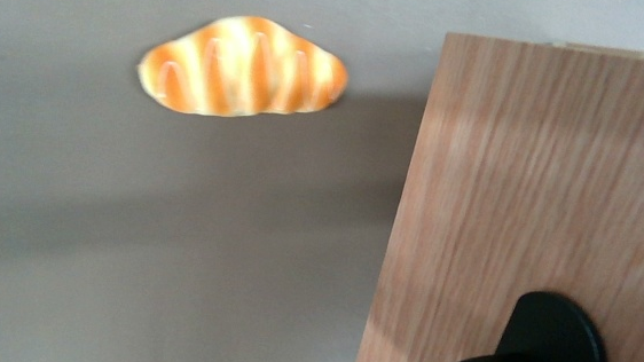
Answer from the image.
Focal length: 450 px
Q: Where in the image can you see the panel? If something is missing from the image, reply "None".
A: x=520, y=175
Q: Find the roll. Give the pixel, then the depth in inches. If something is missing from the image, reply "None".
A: x=240, y=67, 10.8 in
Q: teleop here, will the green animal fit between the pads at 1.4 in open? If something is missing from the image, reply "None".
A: None
